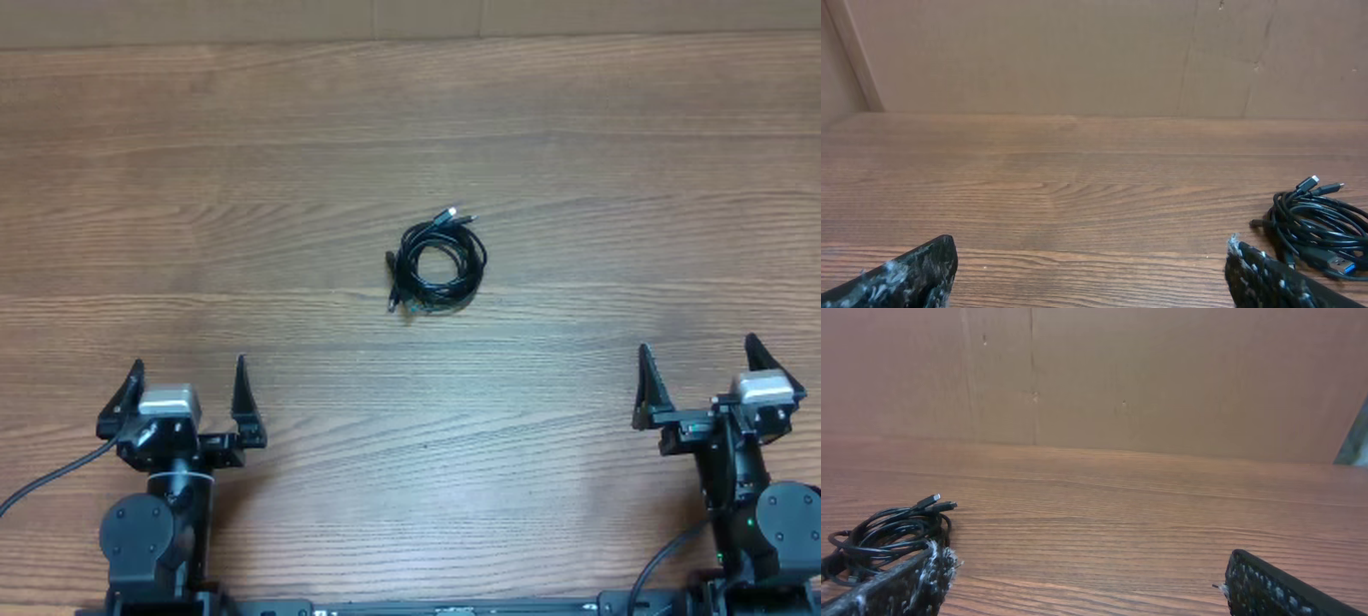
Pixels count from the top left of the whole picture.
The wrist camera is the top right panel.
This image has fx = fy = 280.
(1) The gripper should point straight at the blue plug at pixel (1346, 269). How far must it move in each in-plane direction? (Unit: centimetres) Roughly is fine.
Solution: right 25 / down 15
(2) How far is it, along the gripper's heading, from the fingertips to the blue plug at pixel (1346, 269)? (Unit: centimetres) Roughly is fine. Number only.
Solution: 12
